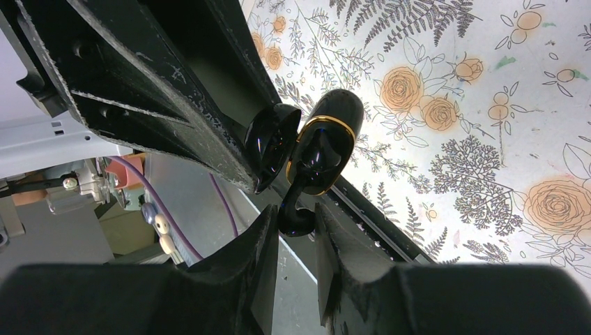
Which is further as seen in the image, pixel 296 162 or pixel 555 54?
pixel 555 54

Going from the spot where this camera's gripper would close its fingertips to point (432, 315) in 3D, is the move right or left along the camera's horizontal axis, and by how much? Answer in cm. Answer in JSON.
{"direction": "right", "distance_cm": 1.8}

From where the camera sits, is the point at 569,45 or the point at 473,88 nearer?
the point at 569,45

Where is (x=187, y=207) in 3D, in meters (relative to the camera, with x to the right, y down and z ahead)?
(-0.250, 0.083, 0.681)

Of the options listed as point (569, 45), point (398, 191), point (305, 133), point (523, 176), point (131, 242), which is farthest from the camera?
point (131, 242)

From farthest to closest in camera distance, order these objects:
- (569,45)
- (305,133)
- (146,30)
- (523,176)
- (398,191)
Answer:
(398,191) → (523,176) → (569,45) → (305,133) → (146,30)

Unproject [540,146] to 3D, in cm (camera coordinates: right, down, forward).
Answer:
(16.9, -1.7, 20.9)

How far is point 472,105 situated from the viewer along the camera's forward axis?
23.2 cm

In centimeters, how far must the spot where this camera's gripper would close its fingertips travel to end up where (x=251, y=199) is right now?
33.9

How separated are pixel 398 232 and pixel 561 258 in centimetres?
12.8

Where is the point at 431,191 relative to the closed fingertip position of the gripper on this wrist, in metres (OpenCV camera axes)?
(0.121, 0.000, 0.124)

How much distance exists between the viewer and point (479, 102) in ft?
0.75

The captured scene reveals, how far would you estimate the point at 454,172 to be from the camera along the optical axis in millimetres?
253

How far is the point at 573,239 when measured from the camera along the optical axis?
0.681ft

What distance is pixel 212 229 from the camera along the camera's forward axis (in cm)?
61.3

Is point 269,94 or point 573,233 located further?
point 573,233

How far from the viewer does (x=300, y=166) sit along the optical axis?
0.13m

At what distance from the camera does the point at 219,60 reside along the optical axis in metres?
0.13

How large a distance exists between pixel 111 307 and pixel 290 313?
19.40 inches

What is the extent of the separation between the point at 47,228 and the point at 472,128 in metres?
2.60

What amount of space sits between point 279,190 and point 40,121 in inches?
11.30

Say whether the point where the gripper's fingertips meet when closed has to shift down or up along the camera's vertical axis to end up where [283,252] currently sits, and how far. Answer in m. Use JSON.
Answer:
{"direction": "down", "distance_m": 0.105}

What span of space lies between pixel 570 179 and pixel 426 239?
0.12 m

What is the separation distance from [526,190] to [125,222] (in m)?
3.00

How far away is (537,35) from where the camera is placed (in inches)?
7.71

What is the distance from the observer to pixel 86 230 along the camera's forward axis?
2.19m

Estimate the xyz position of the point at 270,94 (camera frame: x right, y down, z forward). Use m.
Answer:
(-0.012, -0.033, 0.130)
